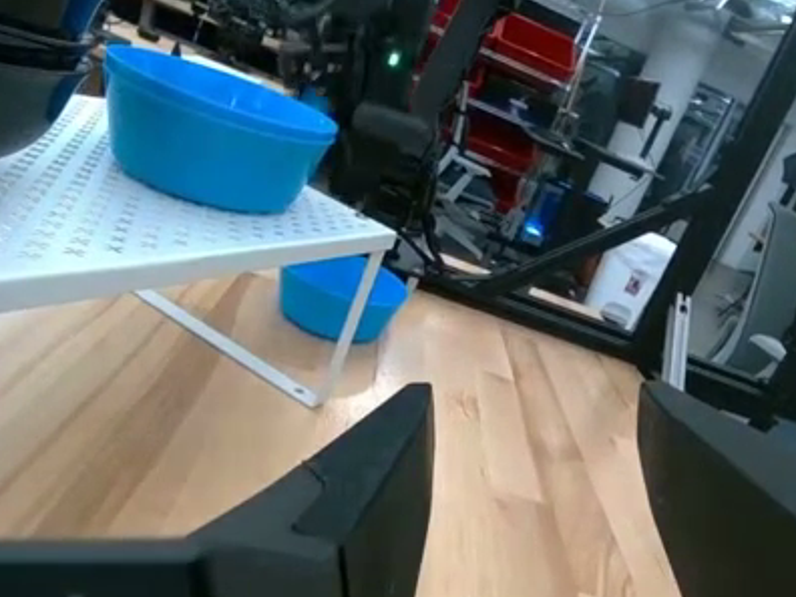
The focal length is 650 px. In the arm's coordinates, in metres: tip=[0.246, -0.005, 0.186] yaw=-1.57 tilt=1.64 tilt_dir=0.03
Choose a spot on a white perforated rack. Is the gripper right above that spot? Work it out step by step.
White perforated rack: at (41, 230)
Going straight down, the gripper lands: below the picture
Gap right in the picture ≈ -0.162 m
Gap up in the picture ≈ 0.131 m
Picture right, in the arm's axes = (cos(yaw), sin(yaw)) = (cos(-1.57), sin(-1.57)) = (0.001, -1.000)
Picture up, in the arm's axes = (-sin(yaw), cos(yaw)) = (1.000, 0.001)
Move = gap right * picture right + gap up * picture up = -0.162 * (0.001, -1.000) + 0.131 * (1.000, 0.001) = (0.131, 0.162) m
Goal = tip + move = (0.246, -0.005) + (0.131, 0.162) = (0.377, 0.157) m
Length of the move = sqrt(0.131^2 + 0.162^2) = 0.208 m
Lined up (within 0.02 m)? 0.208 >= 0.02, so no
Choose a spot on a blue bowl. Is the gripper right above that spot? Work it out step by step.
Blue bowl: at (220, 163)
Going straight down, the gripper lands: below the picture
Gap right in the picture ≈ -0.143 m
Gap up in the picture ≈ 0.230 m
Picture right, in the arm's axes = (cos(yaw), sin(yaw)) = (cos(-1.57), sin(-1.57)) = (0.001, -1.000)
Picture up, in the arm's axes = (-sin(yaw), cos(yaw)) = (1.000, 0.001)
Move = gap right * picture right + gap up * picture up = -0.143 * (0.001, -1.000) + 0.230 * (1.000, 0.001) = (0.230, 0.143) m
Goal = tip + move = (0.246, -0.005) + (0.230, 0.143) = (0.476, 0.138) m
Length of the move = sqrt(0.230^2 + 0.143^2) = 0.271 m
Lined up (within 0.02 m)? 0.271 >= 0.02, so no
